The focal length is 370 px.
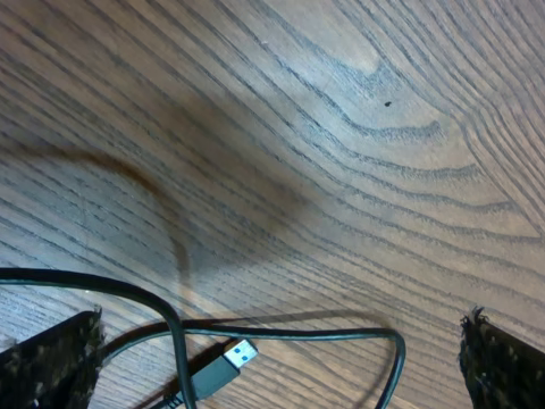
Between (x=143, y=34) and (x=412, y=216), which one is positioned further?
(x=412, y=216)

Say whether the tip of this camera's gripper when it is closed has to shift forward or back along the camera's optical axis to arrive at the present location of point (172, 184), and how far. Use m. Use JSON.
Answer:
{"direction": "forward", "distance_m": 0.049}

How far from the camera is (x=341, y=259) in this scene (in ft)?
0.554

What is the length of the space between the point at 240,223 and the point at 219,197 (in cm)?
1.4

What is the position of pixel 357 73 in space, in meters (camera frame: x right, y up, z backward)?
(0.033, 0.050, -0.140)

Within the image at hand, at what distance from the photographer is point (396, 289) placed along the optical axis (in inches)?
7.12

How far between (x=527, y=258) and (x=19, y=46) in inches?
9.46

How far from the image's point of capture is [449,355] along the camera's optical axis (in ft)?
0.671

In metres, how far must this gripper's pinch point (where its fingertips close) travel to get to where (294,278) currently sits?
0.073

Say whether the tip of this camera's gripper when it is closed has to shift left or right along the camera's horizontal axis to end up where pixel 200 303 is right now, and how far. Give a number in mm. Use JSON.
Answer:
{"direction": "left", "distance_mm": 35}

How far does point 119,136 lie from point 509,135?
0.164 m

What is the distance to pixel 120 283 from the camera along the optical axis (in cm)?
15.5

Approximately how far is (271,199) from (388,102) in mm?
61

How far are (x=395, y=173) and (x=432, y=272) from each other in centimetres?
5.9

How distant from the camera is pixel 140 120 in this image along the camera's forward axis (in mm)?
134

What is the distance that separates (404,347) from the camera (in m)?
0.194

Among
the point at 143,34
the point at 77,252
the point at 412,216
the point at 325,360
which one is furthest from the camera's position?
the point at 325,360

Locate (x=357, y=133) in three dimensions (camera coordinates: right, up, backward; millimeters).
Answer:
(34, 29, -149)

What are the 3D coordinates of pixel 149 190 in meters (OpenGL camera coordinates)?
(-0.047, 0.005, -0.143)

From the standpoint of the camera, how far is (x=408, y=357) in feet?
0.653

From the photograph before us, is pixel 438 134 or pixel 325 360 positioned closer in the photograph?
pixel 438 134

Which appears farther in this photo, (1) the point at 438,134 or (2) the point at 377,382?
(2) the point at 377,382

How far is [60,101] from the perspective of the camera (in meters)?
0.127

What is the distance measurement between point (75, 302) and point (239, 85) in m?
0.110

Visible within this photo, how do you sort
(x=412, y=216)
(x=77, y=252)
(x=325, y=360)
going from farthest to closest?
(x=325, y=360), (x=412, y=216), (x=77, y=252)

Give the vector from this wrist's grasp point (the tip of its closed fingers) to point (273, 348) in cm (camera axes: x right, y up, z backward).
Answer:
(-0.2, -3.6, -8.5)

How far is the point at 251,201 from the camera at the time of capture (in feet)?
0.497
